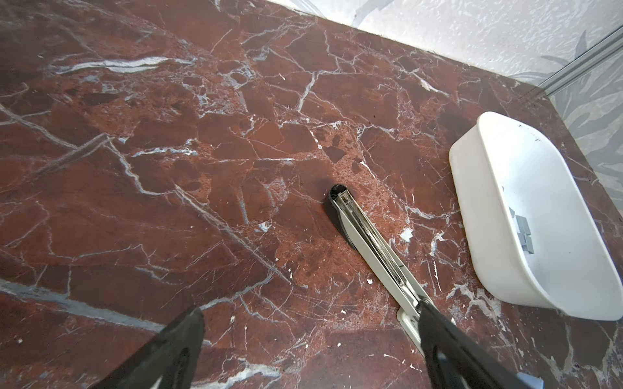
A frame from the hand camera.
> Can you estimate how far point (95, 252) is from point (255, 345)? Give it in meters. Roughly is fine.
approximately 0.15 m
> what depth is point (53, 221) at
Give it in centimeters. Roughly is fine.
approximately 17 cm
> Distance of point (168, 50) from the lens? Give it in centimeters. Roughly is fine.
approximately 27 cm
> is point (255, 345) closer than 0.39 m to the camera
yes
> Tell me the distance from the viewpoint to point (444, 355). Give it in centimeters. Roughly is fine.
approximately 8 cm
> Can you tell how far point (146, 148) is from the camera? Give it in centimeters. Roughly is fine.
approximately 22 cm
